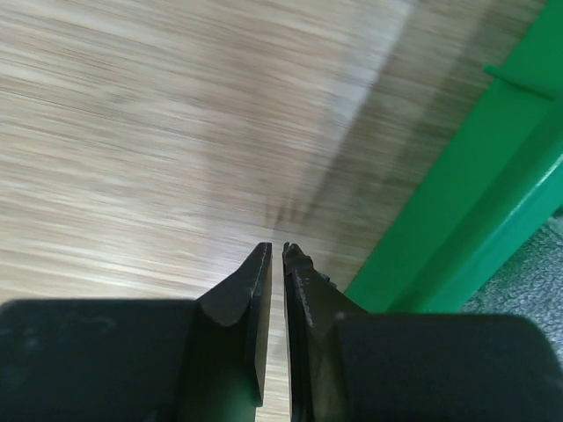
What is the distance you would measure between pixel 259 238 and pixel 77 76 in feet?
0.31

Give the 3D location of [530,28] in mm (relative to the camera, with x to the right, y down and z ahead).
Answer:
(82, -60, 113)

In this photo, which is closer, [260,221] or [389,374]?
[389,374]

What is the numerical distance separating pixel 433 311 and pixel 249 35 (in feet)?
0.37

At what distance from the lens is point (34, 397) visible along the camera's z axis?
0.03m

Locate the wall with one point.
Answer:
(535, 286)

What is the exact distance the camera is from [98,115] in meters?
0.13

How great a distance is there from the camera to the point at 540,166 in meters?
0.09

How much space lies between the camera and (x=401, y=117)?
0.425ft

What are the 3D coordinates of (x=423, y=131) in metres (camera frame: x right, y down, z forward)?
(0.054, -0.031, 0.132)

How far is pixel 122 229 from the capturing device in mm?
157

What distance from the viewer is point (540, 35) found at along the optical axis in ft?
0.35

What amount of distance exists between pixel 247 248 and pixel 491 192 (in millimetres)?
102

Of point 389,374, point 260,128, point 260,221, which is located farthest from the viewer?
point 260,221

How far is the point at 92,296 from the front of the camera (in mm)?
180

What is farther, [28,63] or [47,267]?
[47,267]

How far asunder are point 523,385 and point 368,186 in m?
0.12

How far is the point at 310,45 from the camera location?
0.12 meters
